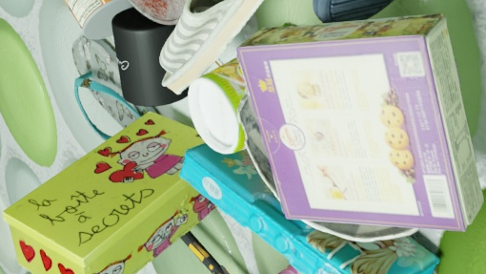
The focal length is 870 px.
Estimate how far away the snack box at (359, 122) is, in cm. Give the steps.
Opposite edges: (255, 119), (467, 119)
Physical size ≈ 14.8 cm
Apparent size = 467 − 255 = 212 px
Distance from the camera = focal length × physical size ÷ apparent size = 870 × 14.8 ÷ 212 = 60.7 cm
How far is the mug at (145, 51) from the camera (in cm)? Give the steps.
Opposite edges: (134, 8), (152, 107)
Physical size ≈ 10.9 cm
Apparent size = √((152 − 134)² + (107 − 8)²) = 101 px
Distance from the camera = focal length × physical size ÷ apparent size = 870 × 10.9 ÷ 101 = 93.9 cm
